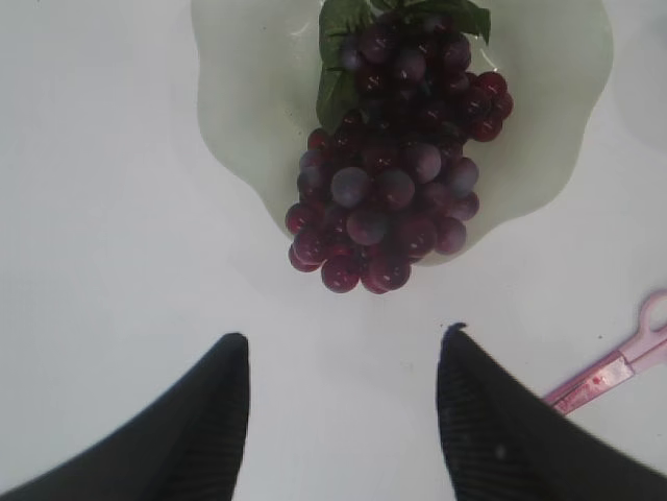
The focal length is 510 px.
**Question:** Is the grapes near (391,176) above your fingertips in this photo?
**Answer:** yes

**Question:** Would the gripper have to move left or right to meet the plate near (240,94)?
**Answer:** left

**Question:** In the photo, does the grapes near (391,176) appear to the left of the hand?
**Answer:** no

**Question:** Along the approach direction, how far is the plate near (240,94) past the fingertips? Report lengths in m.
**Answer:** 0.19 metres

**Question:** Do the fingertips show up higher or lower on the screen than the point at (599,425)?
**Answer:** higher

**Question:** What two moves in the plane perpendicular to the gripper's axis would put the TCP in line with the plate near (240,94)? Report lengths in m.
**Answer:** 0.06 metres to the left / 0.04 metres up

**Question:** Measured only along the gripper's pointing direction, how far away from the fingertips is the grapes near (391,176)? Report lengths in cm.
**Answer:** 12 centimetres

